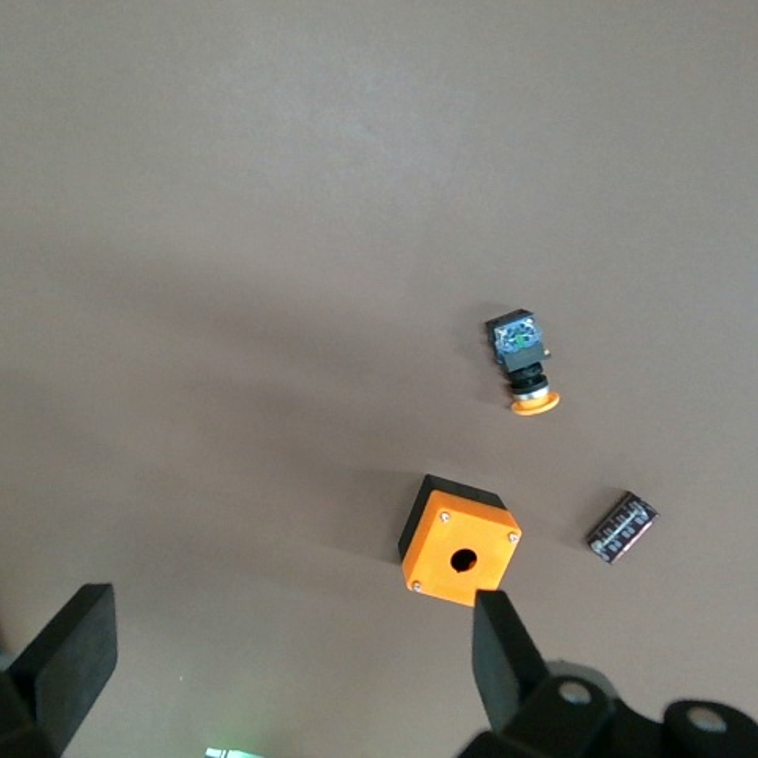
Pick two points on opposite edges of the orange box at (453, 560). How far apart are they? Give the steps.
True size ≈ 9.6 cm
Opposite edges: (442, 599), (474, 488)
Size in the image = √((474 − 442)² + (599 − 488)²) = 116 px
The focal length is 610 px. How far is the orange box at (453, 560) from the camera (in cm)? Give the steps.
Distance from the camera = focal length × true size ÷ size in the image = 610 × 9.6 ÷ 116 = 50.5 cm
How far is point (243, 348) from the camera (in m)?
0.499
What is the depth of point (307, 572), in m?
0.562
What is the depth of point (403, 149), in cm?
46.0
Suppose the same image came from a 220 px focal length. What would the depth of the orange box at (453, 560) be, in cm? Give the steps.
Distance from the camera = focal length × true size ÷ size in the image = 220 × 9.6 ÷ 116 = 18.2 cm
